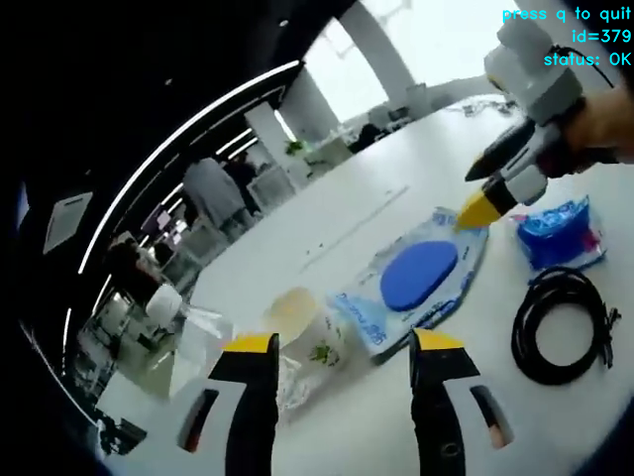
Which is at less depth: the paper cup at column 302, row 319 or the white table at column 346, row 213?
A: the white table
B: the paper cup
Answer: B
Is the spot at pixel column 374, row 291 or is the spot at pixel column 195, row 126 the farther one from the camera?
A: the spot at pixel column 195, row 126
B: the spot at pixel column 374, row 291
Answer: A
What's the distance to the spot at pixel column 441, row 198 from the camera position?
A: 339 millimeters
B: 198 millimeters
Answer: A
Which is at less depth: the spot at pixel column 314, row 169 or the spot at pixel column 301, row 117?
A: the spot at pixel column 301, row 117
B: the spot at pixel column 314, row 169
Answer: B
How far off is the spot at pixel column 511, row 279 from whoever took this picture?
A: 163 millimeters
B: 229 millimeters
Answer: A
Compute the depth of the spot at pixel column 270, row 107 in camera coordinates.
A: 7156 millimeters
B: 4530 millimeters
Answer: B
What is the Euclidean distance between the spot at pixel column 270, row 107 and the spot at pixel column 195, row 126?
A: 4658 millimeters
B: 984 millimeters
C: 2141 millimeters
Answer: C
